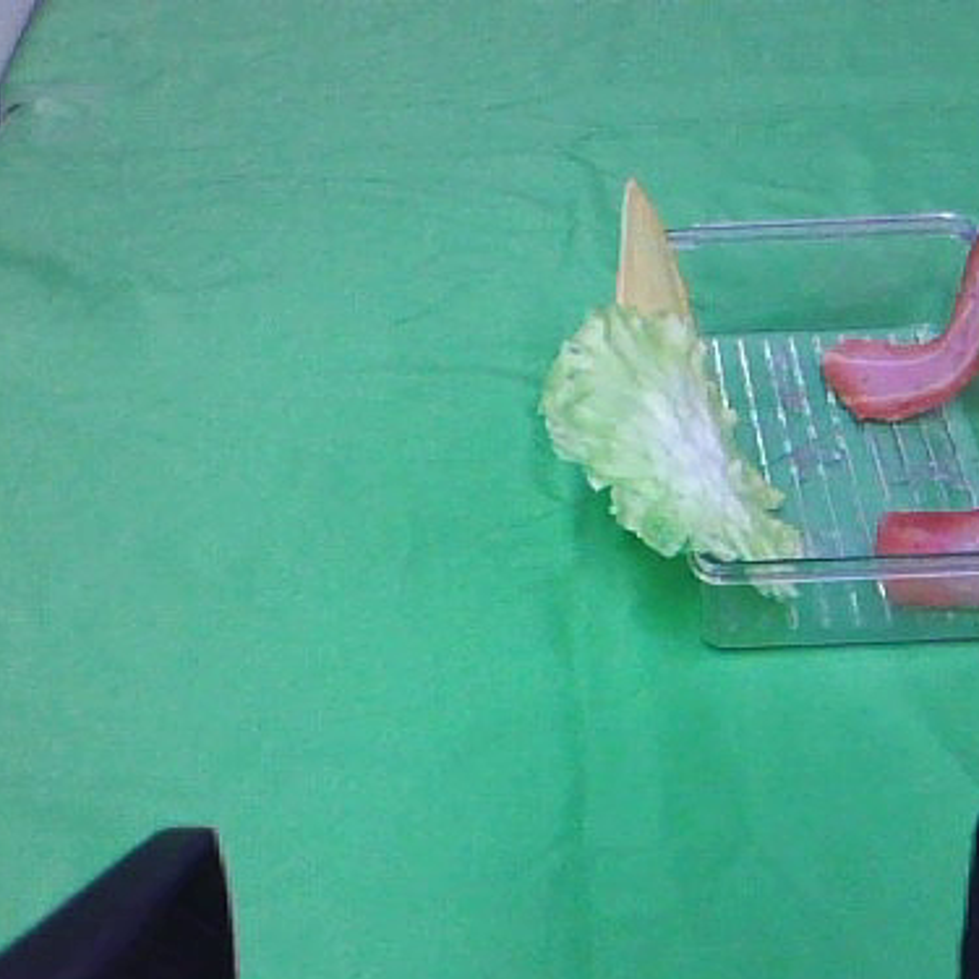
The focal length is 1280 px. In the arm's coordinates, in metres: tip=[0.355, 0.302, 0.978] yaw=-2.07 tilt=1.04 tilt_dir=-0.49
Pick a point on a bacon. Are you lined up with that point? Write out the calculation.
Bacon: at (883, 379)
Spot straight below the gripper: below the picture
Gap right in the picture: about 0.123 m
Gap up in the picture: about 0.344 m
Picture right, in the arm's axes = (cos(yaw), sin(yaw)) = (cos(-2.07), sin(-2.07)) = (-0.479, -0.878)
Picture up, in the arm's axes = (-sin(yaw), cos(yaw)) = (0.878, -0.479)
Move = gap right * picture right + gap up * picture up = 0.123 * (-0.479, -0.878) + 0.344 * (0.878, -0.479) = (0.243, -0.273) m
Target = tip + move = (0.355, 0.302) + (0.243, -0.273) = (0.598, 0.029) m
Distance to move = sqrt(0.243^2 + (-0.273)^2) = 0.365 m
Lined up (within 0.02 m)? 0.365 >= 0.02, so no
